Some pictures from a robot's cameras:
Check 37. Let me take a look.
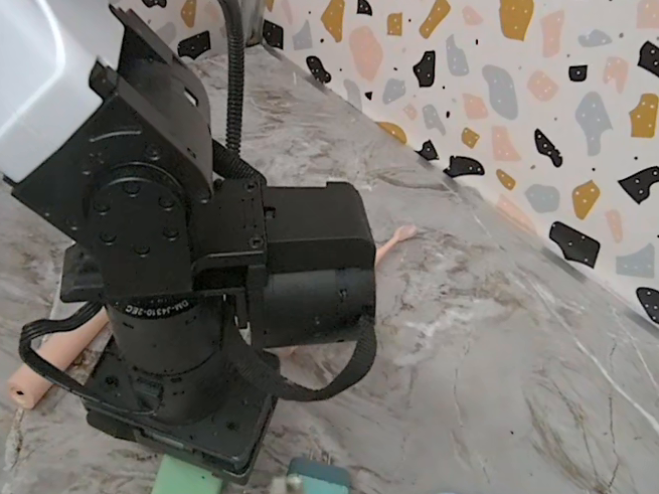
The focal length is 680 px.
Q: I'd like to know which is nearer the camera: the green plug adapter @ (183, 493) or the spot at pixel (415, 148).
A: the green plug adapter @ (183, 493)
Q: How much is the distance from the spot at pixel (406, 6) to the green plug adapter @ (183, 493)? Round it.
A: 59 cm
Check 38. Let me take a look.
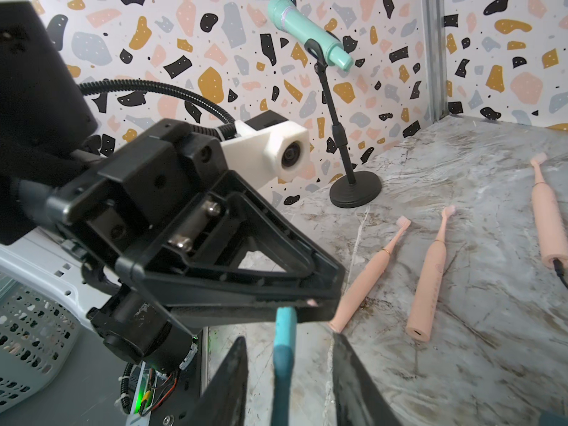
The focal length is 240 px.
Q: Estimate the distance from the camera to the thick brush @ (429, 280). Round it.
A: 29 cm
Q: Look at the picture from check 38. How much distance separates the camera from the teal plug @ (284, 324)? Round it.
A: 9 cm
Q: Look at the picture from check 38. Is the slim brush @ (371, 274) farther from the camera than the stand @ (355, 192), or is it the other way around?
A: the stand
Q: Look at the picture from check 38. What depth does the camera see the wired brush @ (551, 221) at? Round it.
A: 29 cm
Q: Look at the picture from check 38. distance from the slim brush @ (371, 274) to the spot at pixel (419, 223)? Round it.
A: 13 cm
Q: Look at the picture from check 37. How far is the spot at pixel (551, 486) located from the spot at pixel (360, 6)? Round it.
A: 57 cm
